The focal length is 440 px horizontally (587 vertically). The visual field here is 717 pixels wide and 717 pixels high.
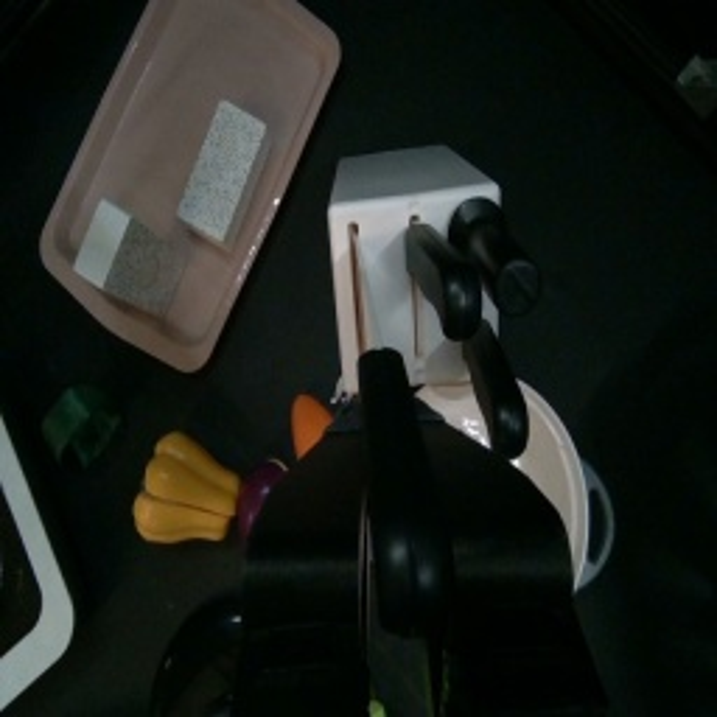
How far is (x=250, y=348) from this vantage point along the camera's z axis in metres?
0.32

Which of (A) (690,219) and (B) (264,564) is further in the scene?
(A) (690,219)

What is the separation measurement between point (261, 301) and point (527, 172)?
0.21 meters

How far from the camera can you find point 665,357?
0.978 feet

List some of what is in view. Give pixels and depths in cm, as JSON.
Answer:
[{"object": "pink tray", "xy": [191, 169], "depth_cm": 33.3}]

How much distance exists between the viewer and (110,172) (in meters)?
0.34

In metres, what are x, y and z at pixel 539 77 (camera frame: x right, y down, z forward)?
(0.135, -0.159, 0.330)

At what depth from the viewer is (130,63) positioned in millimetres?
339

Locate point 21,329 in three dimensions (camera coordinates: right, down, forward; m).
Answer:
(-0.259, -0.016, 0.331)

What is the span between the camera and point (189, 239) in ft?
1.07

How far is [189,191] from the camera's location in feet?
0.99

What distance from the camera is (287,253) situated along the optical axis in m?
0.33

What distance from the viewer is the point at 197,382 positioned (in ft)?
1.04

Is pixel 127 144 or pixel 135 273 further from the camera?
pixel 127 144

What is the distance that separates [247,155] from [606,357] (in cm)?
26.9

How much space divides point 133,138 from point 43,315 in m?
0.12

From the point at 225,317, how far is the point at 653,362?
0.30m

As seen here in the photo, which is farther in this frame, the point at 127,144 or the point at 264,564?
the point at 127,144
